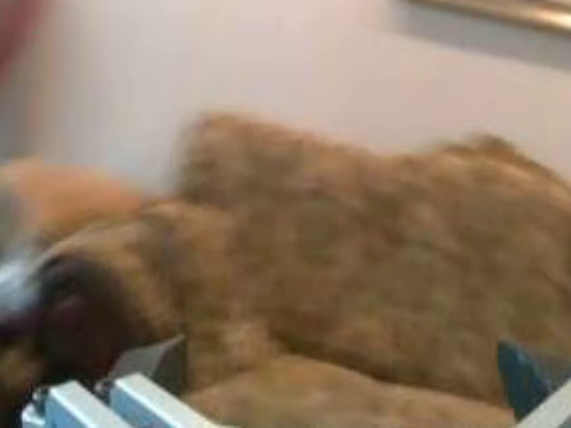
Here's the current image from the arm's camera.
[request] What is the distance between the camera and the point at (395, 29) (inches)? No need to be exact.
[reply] Approx. 90in
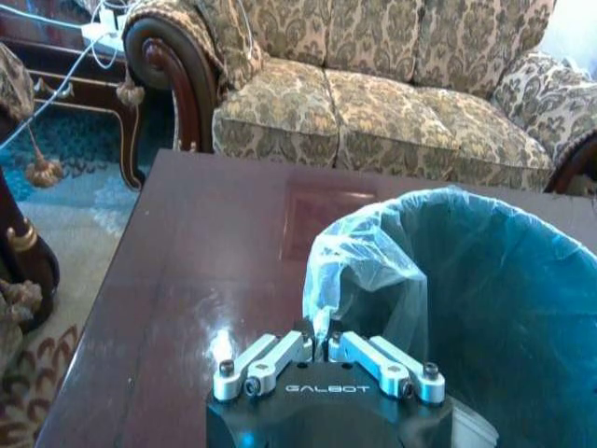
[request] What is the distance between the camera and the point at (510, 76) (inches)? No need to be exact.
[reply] Approx. 70in
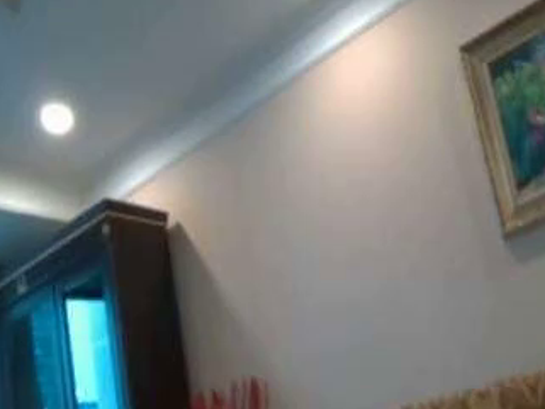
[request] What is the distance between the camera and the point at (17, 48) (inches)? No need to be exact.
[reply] Approx. 109in
